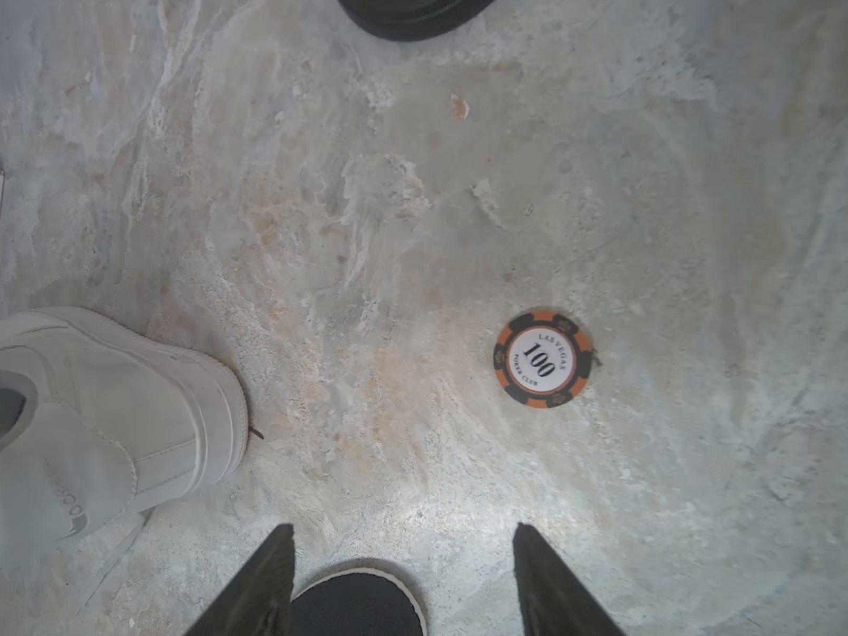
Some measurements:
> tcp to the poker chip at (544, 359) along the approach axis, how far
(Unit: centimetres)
7.4 centimetres.
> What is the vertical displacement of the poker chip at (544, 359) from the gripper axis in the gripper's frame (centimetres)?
1.0 centimetres up.
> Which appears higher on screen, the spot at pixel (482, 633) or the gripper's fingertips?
The gripper's fingertips.
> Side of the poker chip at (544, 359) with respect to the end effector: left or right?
Right.
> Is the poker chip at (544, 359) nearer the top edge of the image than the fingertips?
Yes.
